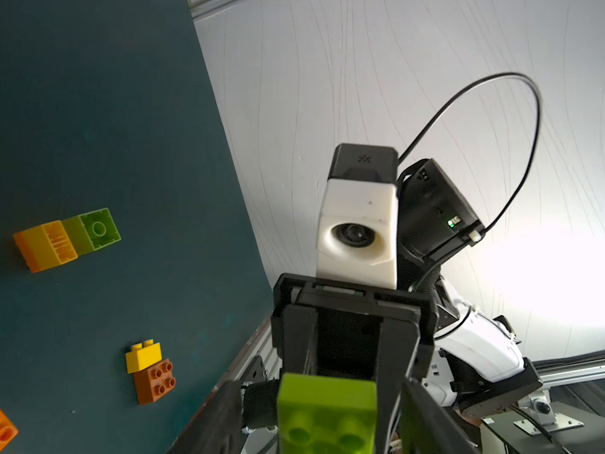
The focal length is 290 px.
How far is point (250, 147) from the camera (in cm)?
70.8
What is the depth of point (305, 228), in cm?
72.2
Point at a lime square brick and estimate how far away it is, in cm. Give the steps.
Pixel: (326, 408)
Edge pixels: (280, 435), (374, 435)
Span in the image = 374 - 280 = 94 px
Physical span ~ 2.7 cm
Distance from the camera = focal length * physical span / span in the image = 290 * 2.7 / 94 = 8.3 cm
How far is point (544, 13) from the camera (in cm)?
61.3
